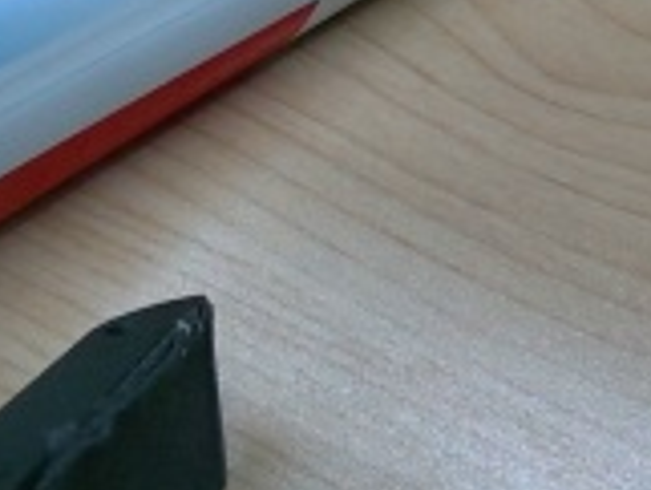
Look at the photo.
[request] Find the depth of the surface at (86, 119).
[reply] Approx. 119 mm.
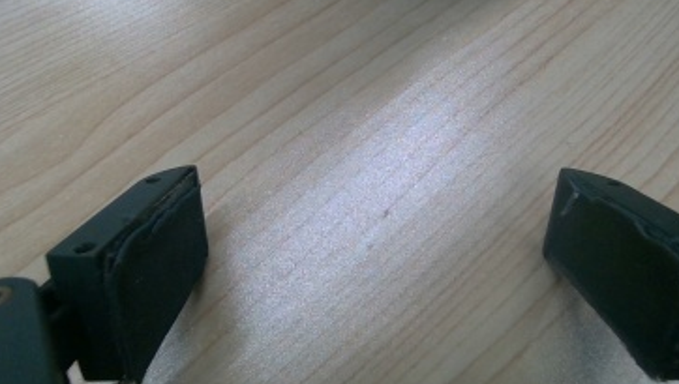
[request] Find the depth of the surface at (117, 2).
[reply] Approx. 137 mm.
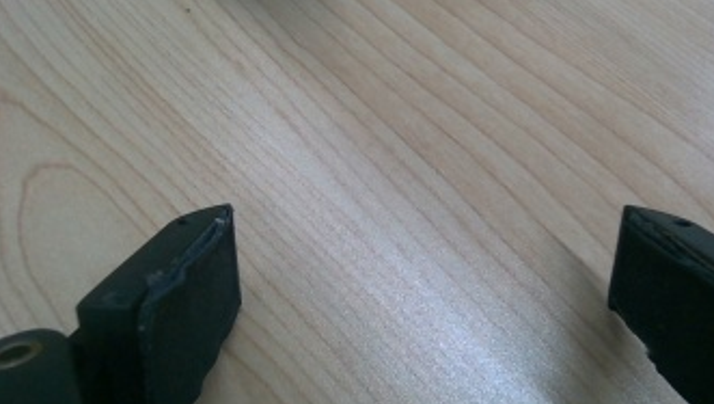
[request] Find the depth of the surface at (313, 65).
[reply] Approx. 138 mm.
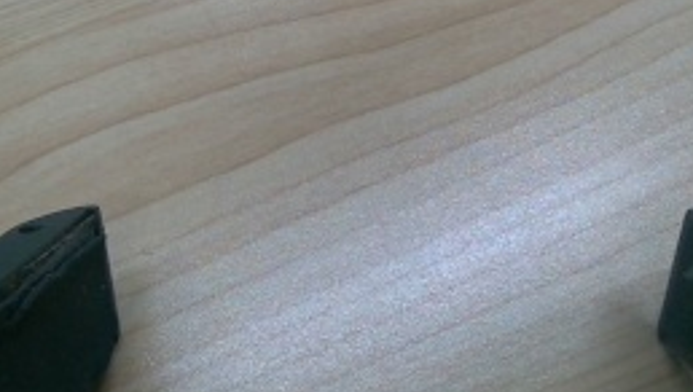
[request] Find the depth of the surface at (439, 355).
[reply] Approx. 95 mm.
